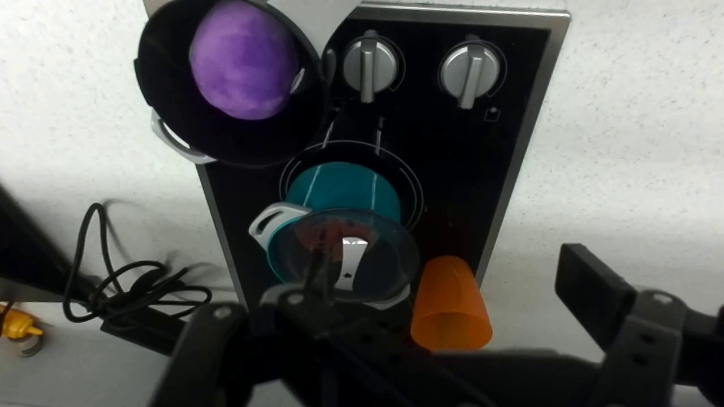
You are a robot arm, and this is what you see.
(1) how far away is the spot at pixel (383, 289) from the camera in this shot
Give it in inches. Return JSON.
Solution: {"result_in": 14.1}
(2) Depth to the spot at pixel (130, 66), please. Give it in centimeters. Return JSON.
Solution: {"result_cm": 34.2}
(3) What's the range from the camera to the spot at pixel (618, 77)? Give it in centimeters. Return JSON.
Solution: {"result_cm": 30.7}
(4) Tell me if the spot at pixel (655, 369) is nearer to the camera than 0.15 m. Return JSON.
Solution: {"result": true}
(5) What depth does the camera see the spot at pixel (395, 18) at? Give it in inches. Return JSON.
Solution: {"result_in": 11.5}
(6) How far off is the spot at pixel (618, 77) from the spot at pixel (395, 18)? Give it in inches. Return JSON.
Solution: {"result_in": 6.7}
